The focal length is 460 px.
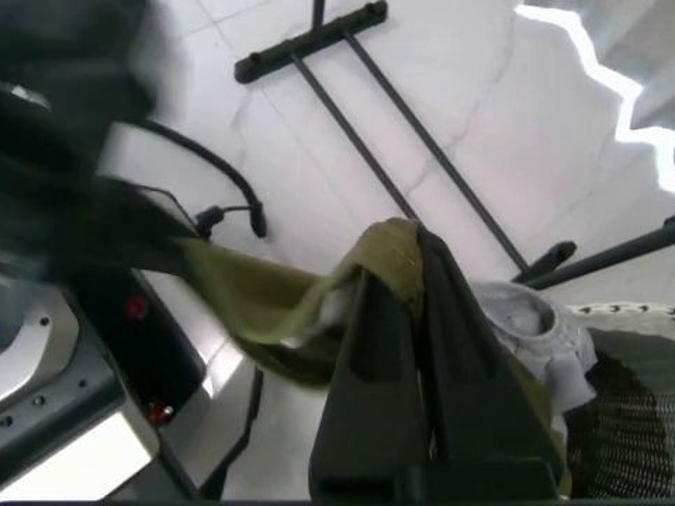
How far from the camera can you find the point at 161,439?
394mm

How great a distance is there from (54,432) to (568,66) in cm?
129.1

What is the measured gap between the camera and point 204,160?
94.7cm

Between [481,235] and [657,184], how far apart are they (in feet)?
1.688

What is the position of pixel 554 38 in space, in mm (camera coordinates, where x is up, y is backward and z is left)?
(569, -1153, -576)

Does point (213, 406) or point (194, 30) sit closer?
point (213, 406)

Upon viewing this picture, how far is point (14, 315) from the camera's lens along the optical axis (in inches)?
16.01

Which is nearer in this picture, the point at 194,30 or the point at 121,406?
the point at 121,406

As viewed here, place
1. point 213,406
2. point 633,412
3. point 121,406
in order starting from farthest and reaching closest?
point 633,412 > point 213,406 > point 121,406

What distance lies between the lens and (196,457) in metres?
0.585

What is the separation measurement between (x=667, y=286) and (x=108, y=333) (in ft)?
3.749

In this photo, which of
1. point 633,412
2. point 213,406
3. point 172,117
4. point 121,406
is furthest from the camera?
point 172,117

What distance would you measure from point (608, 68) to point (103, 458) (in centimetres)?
132.7

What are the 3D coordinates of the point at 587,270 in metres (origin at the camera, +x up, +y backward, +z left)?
(-0.027, -0.665, -0.382)

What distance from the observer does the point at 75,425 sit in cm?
39.0

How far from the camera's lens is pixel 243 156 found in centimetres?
96.2

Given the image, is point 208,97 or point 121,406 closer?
point 121,406

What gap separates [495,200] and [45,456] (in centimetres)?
91.3

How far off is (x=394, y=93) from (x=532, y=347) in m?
0.766

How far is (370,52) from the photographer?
1.072 metres

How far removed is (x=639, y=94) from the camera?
1079 millimetres

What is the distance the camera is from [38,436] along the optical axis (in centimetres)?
38.7

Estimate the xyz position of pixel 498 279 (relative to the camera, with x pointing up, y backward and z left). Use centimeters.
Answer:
(-5.6, -95.1, -34.7)
